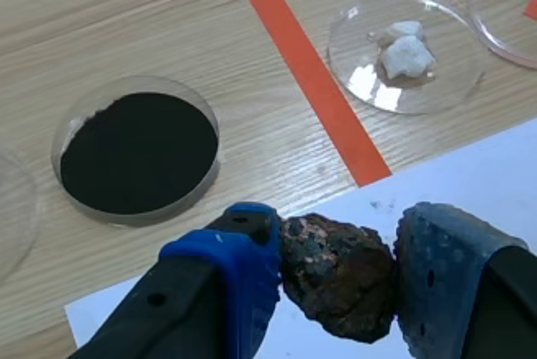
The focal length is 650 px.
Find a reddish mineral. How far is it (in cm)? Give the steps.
Position in the image: (342, 284)
Edge pixels: (327, 331), (345, 223)
Size in pixels = sqrt((345 - 327)^2 + (331 - 223)^2) = 109 px
True size: about 2.6 cm
Distance = focal length * true size / size in pixels = 650 * 2.6 / 109 = 15.5 cm
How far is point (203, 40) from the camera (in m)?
0.381
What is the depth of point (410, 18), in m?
0.389
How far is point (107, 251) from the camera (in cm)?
31.8
